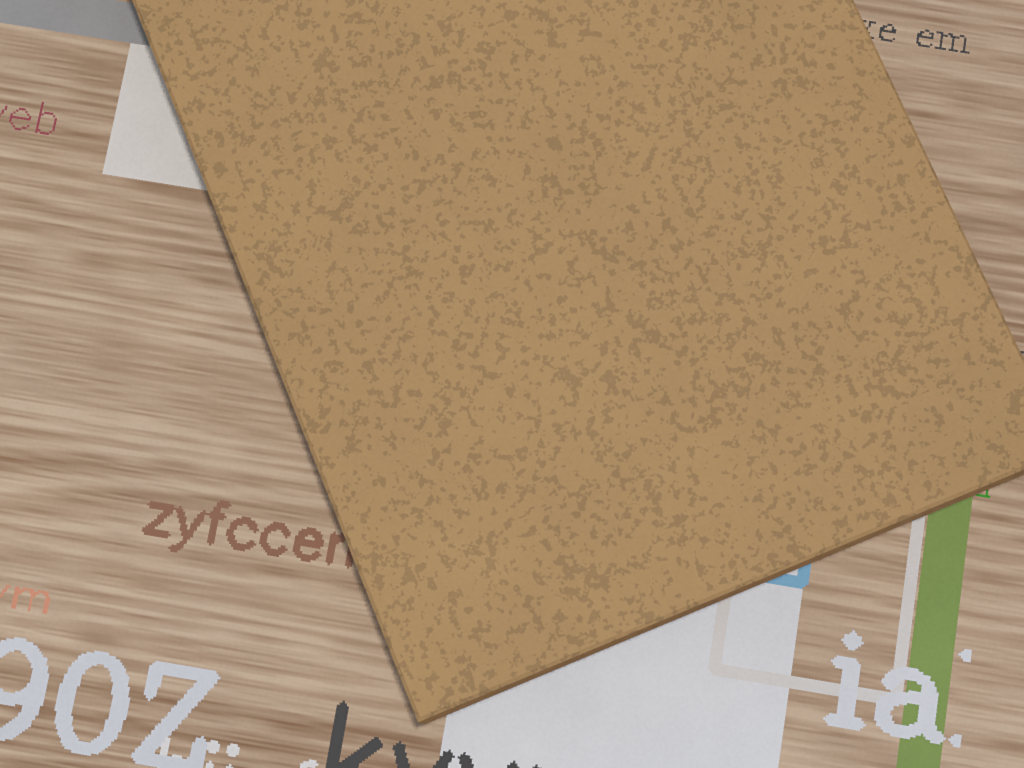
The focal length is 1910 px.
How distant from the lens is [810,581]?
42.2 cm

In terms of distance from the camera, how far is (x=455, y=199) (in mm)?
412

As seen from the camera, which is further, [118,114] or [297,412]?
[118,114]

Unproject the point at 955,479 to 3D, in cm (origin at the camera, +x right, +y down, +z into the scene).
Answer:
(9.2, 2.0, 39.9)

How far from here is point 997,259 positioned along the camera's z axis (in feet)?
1.430

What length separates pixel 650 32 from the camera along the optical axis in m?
0.419

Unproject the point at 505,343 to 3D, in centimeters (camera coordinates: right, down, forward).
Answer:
(-0.1, -0.9, 40.5)

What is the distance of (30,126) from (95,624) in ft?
0.383

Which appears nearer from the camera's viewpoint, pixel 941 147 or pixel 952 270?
pixel 952 270

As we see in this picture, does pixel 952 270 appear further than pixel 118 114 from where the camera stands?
No

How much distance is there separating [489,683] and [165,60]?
0.152 m

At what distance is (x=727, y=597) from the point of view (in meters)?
0.417

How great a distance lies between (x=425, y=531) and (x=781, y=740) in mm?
91

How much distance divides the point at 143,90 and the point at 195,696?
0.140m

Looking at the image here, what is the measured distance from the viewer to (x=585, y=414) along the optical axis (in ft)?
1.320

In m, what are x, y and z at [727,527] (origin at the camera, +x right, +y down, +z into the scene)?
(0.045, 0.030, 0.397)

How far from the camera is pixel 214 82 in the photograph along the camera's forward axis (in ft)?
1.369

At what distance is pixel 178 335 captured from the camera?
17.09 inches

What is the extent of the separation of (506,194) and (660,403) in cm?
5.6

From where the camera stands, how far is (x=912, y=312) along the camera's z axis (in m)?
0.406

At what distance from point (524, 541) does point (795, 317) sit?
2.94 inches
